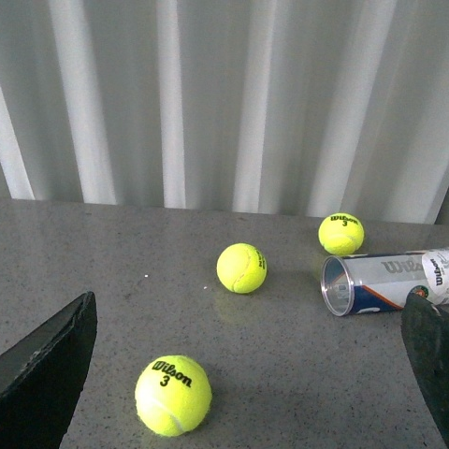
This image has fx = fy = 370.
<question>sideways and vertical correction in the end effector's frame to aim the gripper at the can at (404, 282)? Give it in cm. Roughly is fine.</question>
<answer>Right 22 centimeters, down 21 centimeters</answer>
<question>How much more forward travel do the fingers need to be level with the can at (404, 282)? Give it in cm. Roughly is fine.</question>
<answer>28 centimeters</answer>
